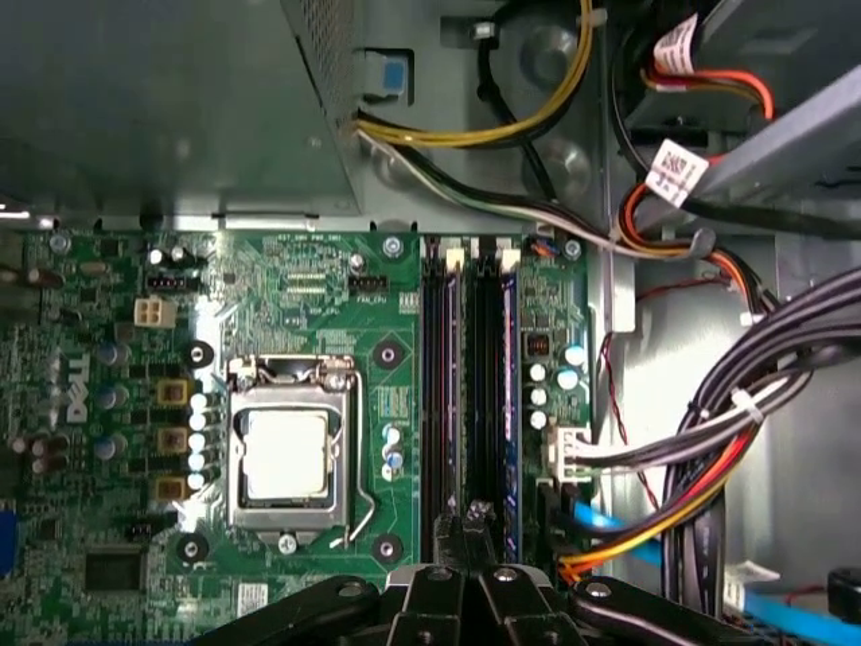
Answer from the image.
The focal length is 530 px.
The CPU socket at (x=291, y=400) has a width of 46 mm.
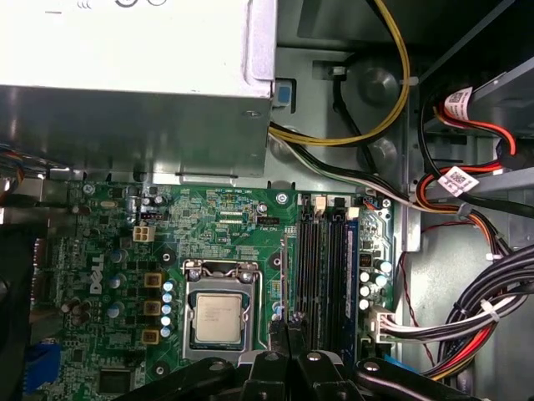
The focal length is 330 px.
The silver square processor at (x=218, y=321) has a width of 31 mm.
